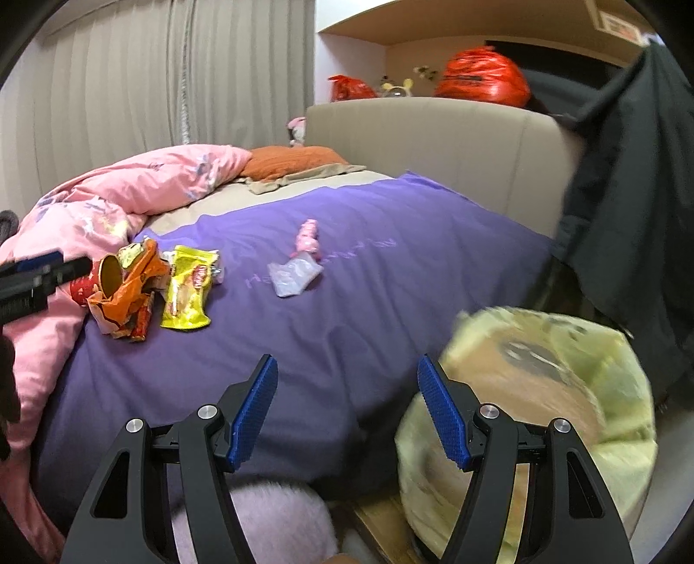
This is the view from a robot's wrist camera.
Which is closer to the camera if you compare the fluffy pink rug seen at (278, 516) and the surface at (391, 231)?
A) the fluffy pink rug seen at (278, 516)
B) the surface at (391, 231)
A) the fluffy pink rug seen at (278, 516)
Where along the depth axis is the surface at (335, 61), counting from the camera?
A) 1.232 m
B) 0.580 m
A) 1.232 m
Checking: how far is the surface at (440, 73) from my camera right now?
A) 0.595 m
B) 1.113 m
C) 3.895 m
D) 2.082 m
B) 1.113 m
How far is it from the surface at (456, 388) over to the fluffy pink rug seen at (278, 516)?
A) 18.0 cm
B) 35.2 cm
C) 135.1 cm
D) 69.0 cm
A) 18.0 cm
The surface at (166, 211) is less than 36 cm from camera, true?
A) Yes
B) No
B) No
